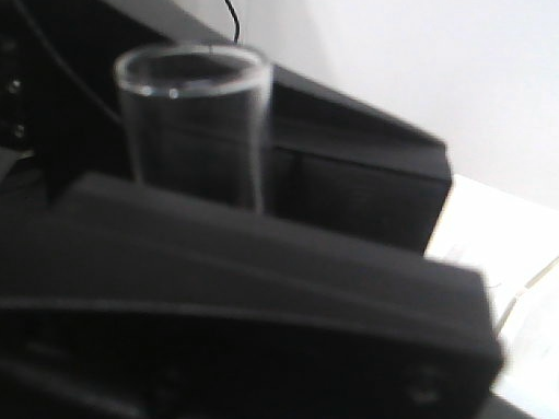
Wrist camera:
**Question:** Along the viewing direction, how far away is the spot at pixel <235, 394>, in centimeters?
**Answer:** Its depth is about 6.6 cm.

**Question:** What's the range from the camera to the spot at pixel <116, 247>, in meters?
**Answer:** It's about 0.062 m away.

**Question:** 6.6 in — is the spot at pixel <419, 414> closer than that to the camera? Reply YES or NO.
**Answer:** YES

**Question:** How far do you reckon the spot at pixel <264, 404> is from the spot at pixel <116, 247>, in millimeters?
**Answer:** About 27 mm, straight-line.

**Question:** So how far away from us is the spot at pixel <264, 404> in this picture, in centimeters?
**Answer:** 6.8 cm from the camera.

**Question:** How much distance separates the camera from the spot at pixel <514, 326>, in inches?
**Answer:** 17.6 in or so.

